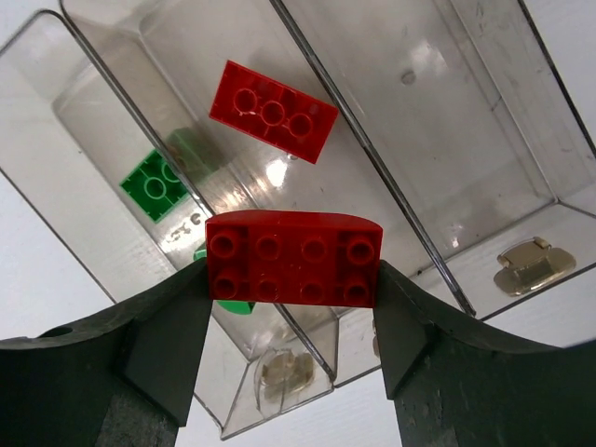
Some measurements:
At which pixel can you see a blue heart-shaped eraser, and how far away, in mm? not in the image
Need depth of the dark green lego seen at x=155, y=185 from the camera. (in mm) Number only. 219
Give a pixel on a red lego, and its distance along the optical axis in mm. x=292, y=258, 132 mm
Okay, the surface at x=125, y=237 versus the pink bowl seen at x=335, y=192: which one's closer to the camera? can't see any pink bowl
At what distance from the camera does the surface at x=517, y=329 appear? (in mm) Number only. 243
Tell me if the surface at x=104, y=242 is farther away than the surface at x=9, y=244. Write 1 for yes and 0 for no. 0
